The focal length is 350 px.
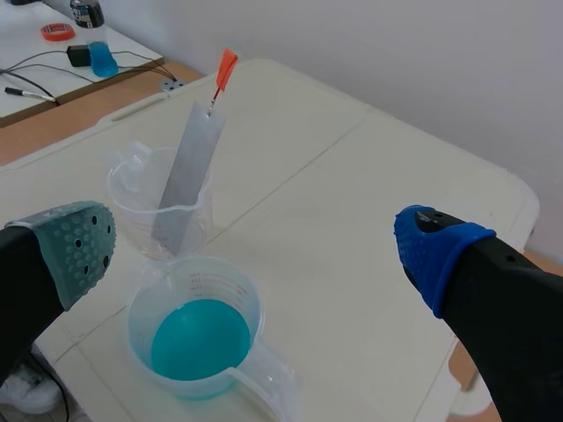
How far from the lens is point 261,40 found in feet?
2.653

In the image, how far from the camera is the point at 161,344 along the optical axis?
0.903 ft

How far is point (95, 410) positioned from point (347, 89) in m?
0.689

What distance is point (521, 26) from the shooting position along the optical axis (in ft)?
1.614

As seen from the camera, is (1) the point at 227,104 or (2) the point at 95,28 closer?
(1) the point at 227,104

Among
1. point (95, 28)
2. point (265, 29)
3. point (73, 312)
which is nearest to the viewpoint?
point (73, 312)

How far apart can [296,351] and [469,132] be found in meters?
0.529

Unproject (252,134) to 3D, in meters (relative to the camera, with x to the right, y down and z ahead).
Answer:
(-0.049, -0.108, 0.501)

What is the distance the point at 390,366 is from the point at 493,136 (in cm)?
48.6

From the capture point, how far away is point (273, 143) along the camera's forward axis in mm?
491

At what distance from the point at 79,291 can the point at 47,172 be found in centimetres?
40.7

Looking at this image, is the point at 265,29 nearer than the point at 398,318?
No

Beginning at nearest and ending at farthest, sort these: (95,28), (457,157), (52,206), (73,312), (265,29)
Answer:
1. (73,312)
2. (52,206)
3. (457,157)
4. (265,29)
5. (95,28)

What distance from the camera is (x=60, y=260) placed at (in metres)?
0.088

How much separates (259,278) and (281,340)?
0.220 ft

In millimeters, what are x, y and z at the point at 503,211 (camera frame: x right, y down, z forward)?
(278, 3, 435)

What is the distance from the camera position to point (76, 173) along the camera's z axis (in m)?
0.423

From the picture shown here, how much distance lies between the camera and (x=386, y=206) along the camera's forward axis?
428 millimetres

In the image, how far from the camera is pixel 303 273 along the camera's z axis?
0.358 m

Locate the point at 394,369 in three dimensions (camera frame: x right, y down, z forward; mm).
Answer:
(96, 142, 302)

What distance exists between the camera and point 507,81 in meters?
0.541

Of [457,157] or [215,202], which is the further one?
[457,157]

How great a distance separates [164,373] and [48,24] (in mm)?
1331
